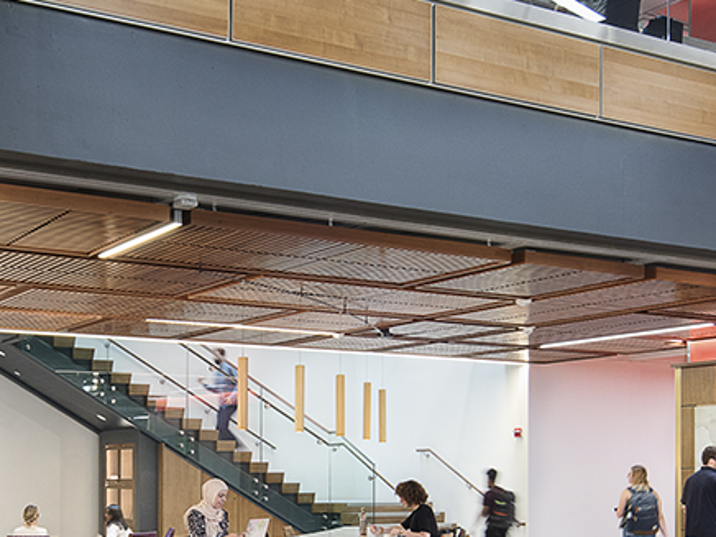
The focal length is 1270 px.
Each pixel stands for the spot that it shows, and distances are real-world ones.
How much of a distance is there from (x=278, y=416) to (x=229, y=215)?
11.1 meters

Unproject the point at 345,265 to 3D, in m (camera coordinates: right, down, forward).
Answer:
(-0.11, -0.03, 9.84)

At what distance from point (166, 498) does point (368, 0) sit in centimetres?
1189

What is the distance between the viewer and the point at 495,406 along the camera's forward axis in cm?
1859

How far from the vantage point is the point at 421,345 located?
16097mm

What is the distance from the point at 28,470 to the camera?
18.7 m

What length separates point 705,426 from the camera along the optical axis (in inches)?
583

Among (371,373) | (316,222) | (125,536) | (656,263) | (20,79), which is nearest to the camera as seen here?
(20,79)

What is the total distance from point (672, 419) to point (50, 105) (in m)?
14.8

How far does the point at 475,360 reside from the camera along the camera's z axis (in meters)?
18.4

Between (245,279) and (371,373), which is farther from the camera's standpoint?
(371,373)

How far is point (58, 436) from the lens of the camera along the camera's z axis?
1902 centimetres

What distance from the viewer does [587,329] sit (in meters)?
14.8

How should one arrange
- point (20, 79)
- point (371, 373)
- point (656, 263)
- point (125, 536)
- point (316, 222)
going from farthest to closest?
point (371, 373) > point (125, 536) > point (656, 263) > point (316, 222) > point (20, 79)

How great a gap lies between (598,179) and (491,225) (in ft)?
3.52

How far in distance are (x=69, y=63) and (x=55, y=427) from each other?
515 inches

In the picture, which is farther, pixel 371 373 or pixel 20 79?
pixel 371 373

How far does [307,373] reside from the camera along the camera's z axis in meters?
19.1

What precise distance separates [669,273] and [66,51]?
5.92 meters

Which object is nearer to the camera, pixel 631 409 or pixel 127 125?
pixel 127 125

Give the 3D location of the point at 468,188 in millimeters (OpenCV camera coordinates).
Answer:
(719, -537, 8547)

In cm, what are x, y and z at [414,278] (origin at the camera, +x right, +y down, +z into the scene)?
(45, 8, 1060)

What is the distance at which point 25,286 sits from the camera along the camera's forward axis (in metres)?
10.5
